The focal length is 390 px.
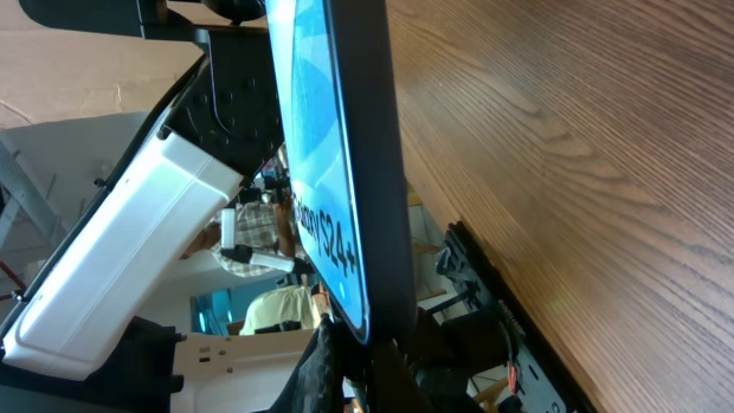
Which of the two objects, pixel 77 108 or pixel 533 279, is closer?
pixel 533 279

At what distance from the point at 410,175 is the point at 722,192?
0.458m

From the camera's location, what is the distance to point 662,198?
0.857 feet

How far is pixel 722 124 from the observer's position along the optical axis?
22.1 centimetres

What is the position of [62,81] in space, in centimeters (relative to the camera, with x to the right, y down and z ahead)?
(-47.6, -19.6, 59.0)

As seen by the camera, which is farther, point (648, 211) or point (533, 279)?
point (533, 279)

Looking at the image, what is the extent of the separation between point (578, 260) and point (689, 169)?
4.90 inches

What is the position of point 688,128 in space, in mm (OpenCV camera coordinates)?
(200, -49, 237)

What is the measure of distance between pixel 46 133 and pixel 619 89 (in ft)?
14.121

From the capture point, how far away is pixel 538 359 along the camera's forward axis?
1.272 feet

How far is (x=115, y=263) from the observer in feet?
0.750

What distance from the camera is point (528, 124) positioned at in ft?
1.214

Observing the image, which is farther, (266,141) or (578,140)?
(578,140)

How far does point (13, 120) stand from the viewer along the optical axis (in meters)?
0.591

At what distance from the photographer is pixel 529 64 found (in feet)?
1.160

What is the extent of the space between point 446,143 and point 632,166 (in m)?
0.268

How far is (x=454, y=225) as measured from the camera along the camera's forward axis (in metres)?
0.523

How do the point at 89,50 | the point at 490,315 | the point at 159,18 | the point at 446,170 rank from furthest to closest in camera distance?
the point at 89,50
the point at 446,170
the point at 490,315
the point at 159,18

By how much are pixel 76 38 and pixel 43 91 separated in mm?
100

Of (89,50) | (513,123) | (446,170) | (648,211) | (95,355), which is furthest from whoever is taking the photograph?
(89,50)

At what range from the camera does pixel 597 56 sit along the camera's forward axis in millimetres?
287

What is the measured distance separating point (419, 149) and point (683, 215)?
389 mm

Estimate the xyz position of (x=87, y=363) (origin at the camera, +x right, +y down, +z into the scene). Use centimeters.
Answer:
(-18.5, 10.4, 25.1)
